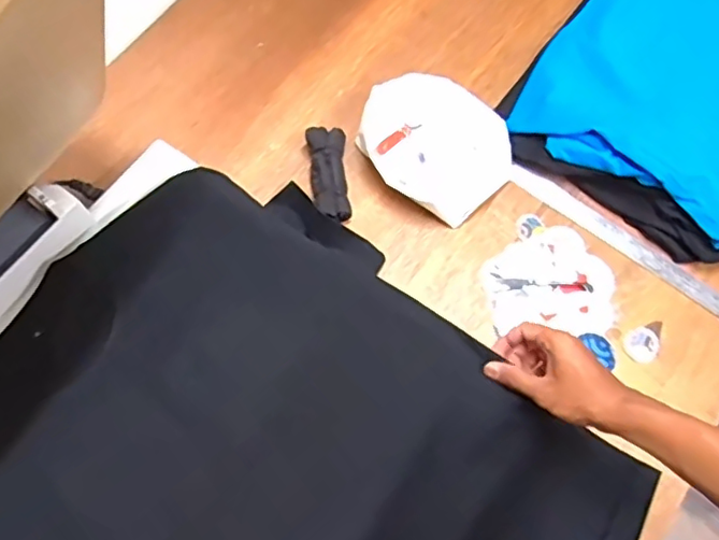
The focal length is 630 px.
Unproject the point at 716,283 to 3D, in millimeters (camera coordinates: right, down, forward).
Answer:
(443, 17, 764)

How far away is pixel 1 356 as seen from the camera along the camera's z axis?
620mm

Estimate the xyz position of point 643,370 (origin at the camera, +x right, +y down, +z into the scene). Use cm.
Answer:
(33.3, 11.8, 72.5)

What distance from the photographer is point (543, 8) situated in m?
0.90

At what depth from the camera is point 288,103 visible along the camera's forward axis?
843 mm

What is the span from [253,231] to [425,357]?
220 mm

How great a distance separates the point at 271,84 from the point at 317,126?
102 mm

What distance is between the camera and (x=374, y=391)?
63.6 centimetres

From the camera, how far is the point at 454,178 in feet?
2.67

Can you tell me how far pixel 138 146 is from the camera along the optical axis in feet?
2.76

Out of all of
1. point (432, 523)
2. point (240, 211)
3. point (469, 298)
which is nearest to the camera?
point (432, 523)

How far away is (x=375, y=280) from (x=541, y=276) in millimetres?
229

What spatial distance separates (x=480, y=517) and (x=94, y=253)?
1.527 ft

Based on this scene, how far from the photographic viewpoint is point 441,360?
25.01 inches

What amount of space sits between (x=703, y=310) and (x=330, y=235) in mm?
466

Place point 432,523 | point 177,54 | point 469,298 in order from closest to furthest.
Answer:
point 432,523
point 469,298
point 177,54

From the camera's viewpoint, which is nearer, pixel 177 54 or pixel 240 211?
pixel 240 211

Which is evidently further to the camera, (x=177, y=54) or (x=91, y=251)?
(x=177, y=54)

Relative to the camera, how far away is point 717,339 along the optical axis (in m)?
0.74

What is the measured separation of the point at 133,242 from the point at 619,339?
0.56 meters

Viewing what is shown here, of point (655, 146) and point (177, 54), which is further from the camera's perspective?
point (177, 54)

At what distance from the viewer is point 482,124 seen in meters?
0.81

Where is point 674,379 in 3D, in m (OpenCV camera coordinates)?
(0.367, 0.127, 0.719)
